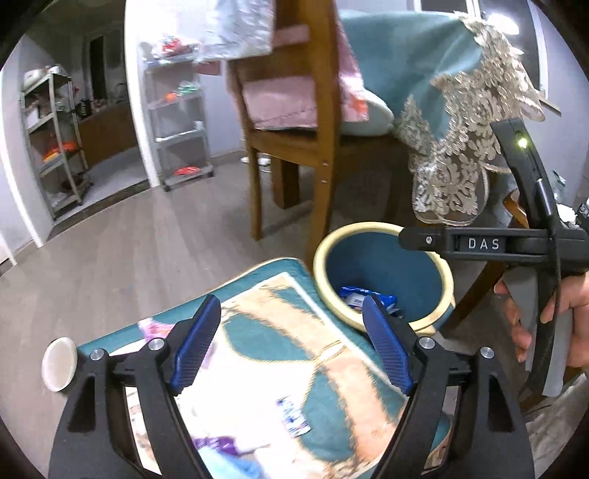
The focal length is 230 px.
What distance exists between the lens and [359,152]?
46.2 cm

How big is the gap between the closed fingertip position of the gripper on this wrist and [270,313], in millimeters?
231

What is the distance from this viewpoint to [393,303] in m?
0.517

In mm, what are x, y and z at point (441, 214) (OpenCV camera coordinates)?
(314, -57, 398)

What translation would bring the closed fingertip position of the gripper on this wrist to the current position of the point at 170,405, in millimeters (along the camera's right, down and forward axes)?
(-35, 13, -85)

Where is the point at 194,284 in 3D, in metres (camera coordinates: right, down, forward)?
(-0.325, 0.143, 0.697)

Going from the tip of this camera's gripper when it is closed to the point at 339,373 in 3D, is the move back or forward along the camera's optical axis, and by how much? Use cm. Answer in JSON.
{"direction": "forward", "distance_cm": 13.2}

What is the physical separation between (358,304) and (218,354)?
0.365 metres

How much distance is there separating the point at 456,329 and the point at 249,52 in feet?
2.795

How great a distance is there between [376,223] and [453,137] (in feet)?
0.821

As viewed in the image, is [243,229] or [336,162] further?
[243,229]

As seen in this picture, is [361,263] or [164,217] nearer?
[361,263]

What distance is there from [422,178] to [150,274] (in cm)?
91.1

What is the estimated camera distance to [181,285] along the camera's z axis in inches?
27.38

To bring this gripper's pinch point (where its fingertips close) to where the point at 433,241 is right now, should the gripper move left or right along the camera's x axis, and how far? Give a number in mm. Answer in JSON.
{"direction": "right", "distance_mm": 105}

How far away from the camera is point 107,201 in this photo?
4.176ft

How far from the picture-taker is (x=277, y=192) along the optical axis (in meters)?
1.009

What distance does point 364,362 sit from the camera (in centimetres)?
27.0

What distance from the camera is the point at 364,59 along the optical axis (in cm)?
37.5

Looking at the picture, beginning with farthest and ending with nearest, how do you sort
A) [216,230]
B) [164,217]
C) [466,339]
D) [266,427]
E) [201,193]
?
1. [201,193]
2. [164,217]
3. [216,230]
4. [466,339]
5. [266,427]

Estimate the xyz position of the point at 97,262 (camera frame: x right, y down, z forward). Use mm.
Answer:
(-917, 100, 771)

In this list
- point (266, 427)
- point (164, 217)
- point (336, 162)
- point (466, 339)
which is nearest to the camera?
point (266, 427)

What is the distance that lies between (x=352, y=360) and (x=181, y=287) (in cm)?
61.1

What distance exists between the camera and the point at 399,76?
1.149ft

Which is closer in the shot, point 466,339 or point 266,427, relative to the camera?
point 266,427

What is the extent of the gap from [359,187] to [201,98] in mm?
1097

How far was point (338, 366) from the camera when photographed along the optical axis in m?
0.272
